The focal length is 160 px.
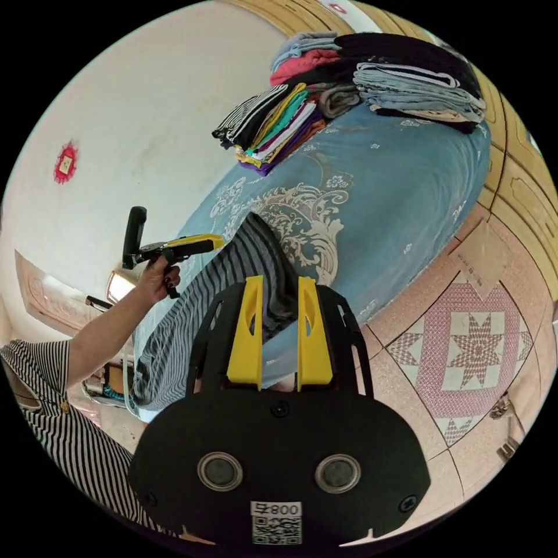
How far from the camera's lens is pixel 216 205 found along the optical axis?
2.728 feet

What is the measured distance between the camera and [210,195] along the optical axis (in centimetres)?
100.4

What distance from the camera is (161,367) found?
1.800ft

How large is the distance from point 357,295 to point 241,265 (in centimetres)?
30.1

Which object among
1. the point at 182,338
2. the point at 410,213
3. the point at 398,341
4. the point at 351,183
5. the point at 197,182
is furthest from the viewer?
the point at 197,182

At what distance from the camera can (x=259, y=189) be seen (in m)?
0.597

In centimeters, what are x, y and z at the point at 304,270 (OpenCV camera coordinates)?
(5.0, -2.8, 33.5)

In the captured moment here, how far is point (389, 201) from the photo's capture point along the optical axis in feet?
0.875

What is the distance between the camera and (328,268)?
314 millimetres

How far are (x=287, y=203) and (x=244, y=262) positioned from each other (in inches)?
8.53

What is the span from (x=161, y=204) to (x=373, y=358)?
1.717 metres

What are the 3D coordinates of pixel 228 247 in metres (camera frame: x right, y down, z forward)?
(-0.169, -0.116, 0.499)

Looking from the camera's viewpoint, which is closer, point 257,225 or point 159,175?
point 257,225

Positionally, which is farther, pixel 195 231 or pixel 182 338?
pixel 195 231

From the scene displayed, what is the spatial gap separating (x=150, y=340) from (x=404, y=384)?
1348 millimetres

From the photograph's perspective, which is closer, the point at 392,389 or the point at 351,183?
the point at 351,183

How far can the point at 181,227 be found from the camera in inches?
44.46

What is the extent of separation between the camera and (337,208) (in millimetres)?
335

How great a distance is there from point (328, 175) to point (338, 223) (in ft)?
0.643

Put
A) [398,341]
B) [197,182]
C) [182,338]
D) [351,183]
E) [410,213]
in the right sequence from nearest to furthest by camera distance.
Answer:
[410,213] < [351,183] < [182,338] < [398,341] < [197,182]

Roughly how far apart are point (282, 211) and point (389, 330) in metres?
0.781

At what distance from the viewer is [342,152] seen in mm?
395

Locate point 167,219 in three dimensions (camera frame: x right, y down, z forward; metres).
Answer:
(-0.888, -0.504, 1.031)
